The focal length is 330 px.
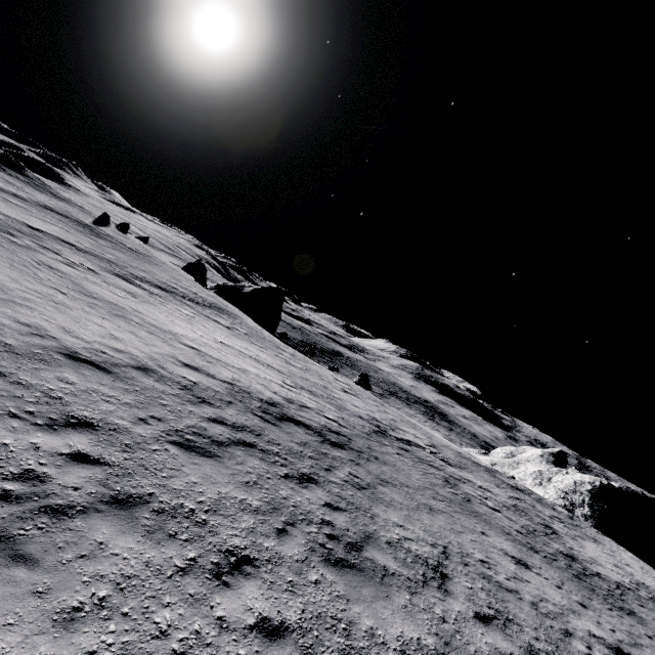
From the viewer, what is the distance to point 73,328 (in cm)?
1042

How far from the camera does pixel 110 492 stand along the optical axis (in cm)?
536

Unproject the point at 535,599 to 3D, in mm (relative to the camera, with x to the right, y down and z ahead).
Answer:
(6325, 8252, 9945)

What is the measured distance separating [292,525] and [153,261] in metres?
36.5

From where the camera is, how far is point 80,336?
33.3 ft

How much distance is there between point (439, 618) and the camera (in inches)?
267

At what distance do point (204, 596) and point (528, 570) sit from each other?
12465 mm

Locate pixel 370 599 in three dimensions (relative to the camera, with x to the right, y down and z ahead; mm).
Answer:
(832, 5195, 6262)

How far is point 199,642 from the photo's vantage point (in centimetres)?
402

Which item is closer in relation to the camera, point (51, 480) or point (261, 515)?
point (51, 480)

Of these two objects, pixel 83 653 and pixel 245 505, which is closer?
pixel 83 653

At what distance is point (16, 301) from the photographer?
10.1 meters

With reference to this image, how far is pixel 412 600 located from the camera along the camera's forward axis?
22.6ft

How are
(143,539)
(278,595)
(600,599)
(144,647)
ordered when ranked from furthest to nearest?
(600,599) > (278,595) > (143,539) > (144,647)

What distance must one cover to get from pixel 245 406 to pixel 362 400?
1514 cm

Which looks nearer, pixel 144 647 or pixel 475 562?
pixel 144 647

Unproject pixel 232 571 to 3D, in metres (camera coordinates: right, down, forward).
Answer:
(-1.50, 3.88, 5.20)

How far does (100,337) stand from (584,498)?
4060 cm

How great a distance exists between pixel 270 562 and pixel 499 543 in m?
11.1

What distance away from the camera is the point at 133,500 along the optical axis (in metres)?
5.45

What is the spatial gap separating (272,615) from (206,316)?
21607 millimetres

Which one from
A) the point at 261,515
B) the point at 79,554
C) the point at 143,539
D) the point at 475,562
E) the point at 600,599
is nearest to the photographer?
the point at 79,554

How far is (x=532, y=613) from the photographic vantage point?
9039 mm
